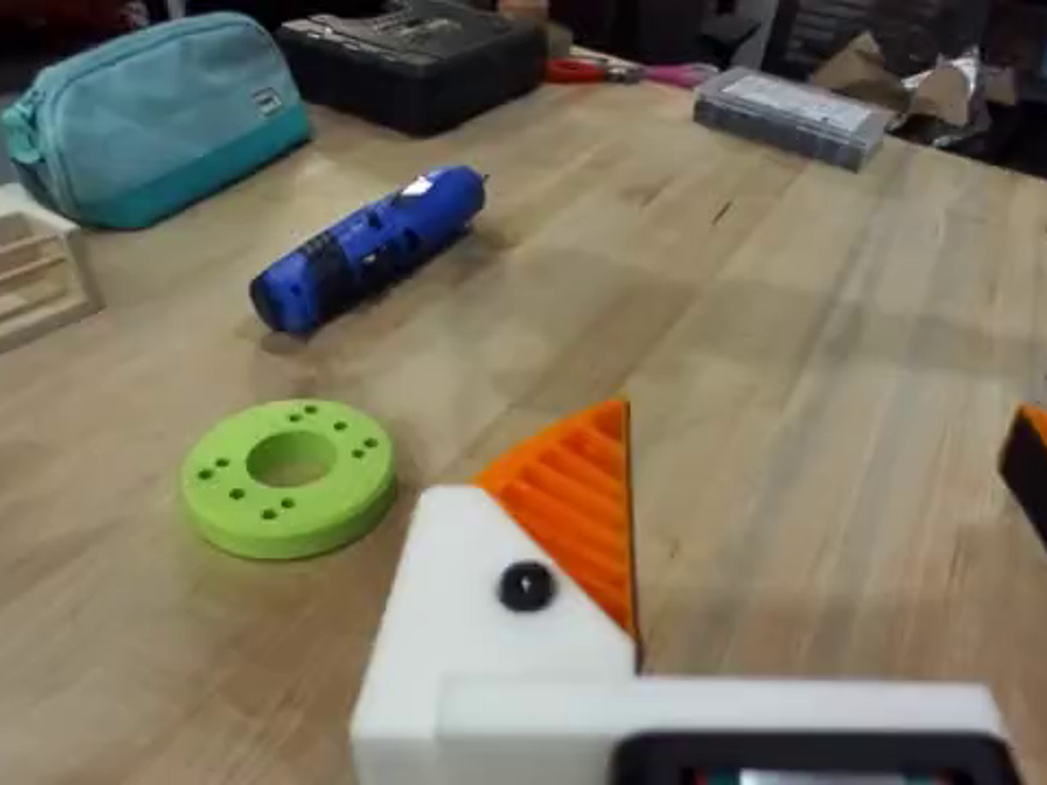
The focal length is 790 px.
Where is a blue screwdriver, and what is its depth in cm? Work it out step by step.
Pixel: (367, 249)
Edge pixels: (352, 214), (392, 282)
Span in pixels = sqrt((392 - 352)^2 + (282 - 214)^2) = 79 px
Real span ≈ 4.7 cm
Distance from the camera = focal length * real span / span in pixels = 790 * 4.7 / 79 = 47.0 cm
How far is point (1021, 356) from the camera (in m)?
0.566
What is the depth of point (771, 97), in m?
0.848
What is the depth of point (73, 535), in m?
0.331
